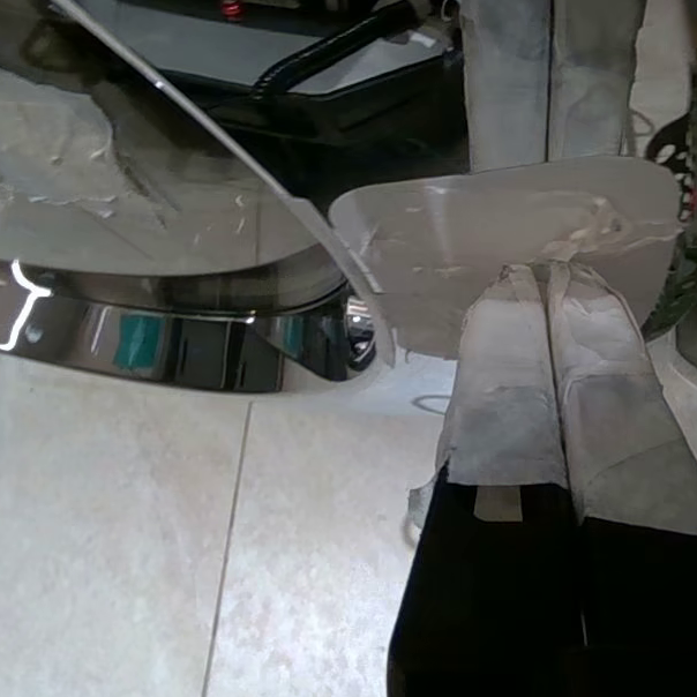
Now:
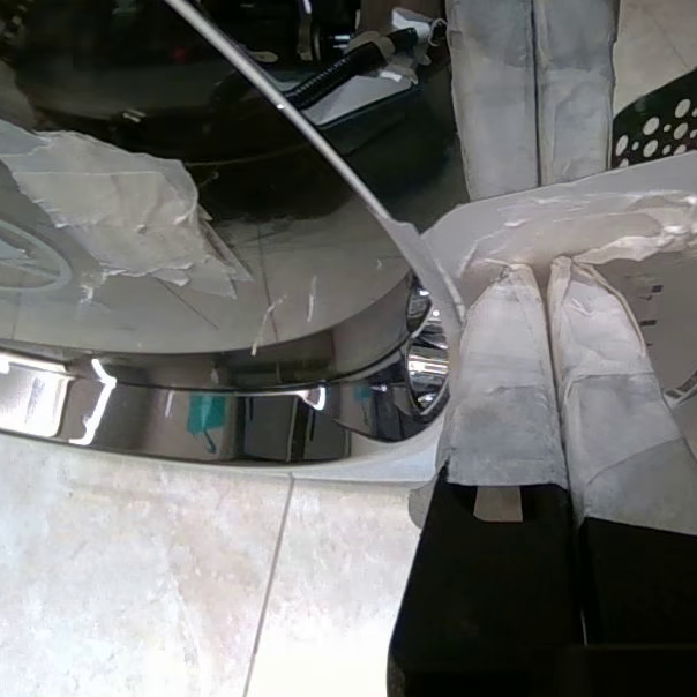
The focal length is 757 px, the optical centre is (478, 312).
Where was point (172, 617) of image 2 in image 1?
[146, 500]
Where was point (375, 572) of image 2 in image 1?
[344, 446]
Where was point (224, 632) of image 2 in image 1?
[199, 510]
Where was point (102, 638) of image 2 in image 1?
[77, 523]
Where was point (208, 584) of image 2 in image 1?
[179, 466]
